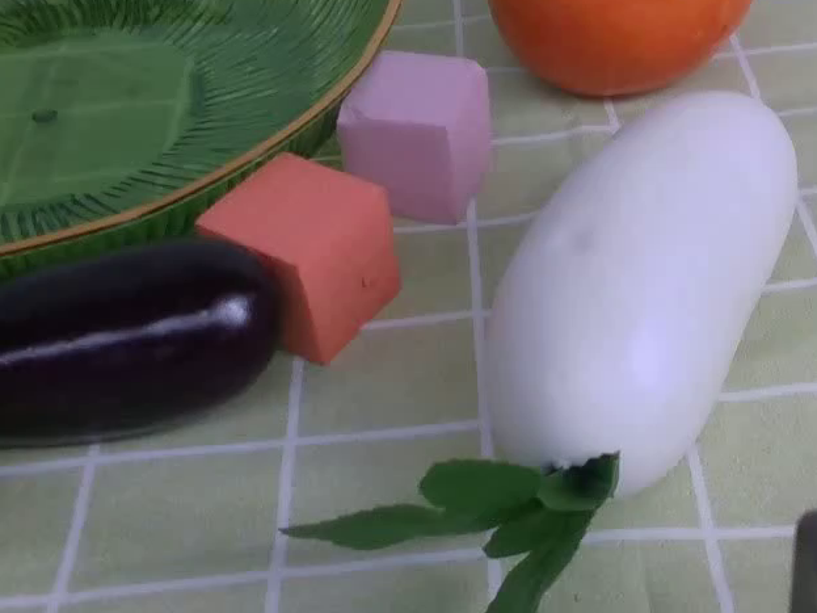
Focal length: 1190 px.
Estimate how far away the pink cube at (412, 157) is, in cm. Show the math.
Real span ≈ 4.8 cm
Edges: (406, 217), (423, 53)
Span in the image = √((423 − 406)² + (217 − 53)²) = 165 px
Depth = focal length × real span ÷ span in the image = 1190 × 4.8 ÷ 165 = 34.6 cm
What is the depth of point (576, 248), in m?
0.25
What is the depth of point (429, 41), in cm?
42.2
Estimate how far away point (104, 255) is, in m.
0.29
